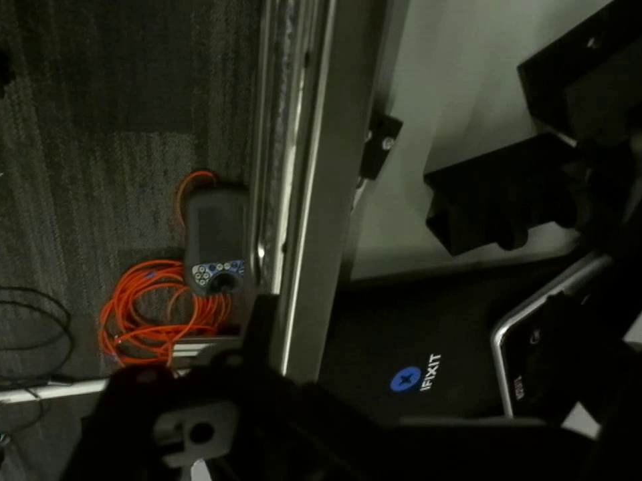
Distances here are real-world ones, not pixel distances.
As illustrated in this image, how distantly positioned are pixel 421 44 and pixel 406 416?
8.92 inches

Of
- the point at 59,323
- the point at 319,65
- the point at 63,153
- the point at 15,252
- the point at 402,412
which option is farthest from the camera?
the point at 59,323

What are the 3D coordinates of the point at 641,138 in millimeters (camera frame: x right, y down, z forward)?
(147, -47, 226)

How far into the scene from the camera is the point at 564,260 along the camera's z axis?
0.294 metres

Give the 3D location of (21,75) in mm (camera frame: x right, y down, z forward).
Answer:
(-557, -308, 914)

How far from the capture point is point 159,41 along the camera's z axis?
0.952 m

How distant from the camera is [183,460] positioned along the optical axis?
0.371ft

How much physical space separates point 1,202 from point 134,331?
1.555ft

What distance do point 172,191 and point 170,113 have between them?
0.195m

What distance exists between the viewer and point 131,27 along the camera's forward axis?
3.019 feet

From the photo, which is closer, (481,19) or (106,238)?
(481,19)

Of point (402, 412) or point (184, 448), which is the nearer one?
point (184, 448)

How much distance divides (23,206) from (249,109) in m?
0.538

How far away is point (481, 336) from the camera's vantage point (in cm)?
30.3

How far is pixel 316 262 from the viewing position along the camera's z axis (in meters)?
0.216

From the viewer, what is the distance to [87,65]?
3.077 ft

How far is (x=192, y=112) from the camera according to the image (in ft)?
3.472
